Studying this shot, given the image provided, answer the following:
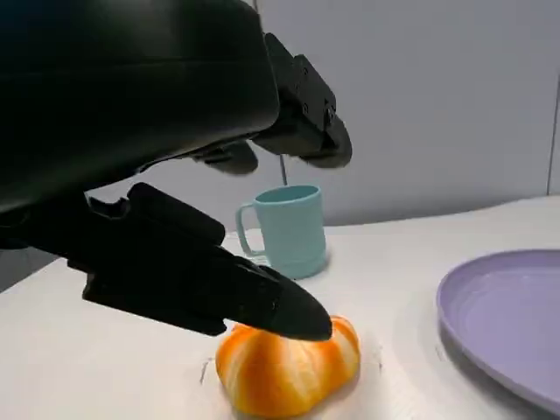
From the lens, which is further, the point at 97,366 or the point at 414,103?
the point at 414,103

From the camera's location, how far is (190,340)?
0.305 metres

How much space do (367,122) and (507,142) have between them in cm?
18.1

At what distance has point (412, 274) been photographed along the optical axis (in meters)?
0.337

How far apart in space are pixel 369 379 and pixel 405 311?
7.9 centimetres

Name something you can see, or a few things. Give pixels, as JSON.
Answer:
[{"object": "roll", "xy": [289, 372]}]

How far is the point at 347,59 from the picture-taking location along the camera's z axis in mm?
441

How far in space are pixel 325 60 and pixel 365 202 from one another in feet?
0.672

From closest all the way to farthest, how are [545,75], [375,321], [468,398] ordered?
1. [468,398]
2. [375,321]
3. [545,75]

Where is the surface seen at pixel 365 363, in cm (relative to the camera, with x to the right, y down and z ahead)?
(5.7, 10.8, 24.3)

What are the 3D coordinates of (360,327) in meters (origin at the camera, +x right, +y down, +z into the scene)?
(0.061, 0.095, 0.281)

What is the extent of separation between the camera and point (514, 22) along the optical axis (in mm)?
391

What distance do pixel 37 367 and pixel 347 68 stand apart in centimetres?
46.9

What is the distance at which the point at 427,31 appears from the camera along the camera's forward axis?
1.337 ft

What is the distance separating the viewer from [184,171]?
53.0cm

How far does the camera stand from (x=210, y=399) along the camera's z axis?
0.776 ft

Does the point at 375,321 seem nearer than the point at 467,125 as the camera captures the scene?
Yes

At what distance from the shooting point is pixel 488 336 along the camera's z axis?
0.797 ft
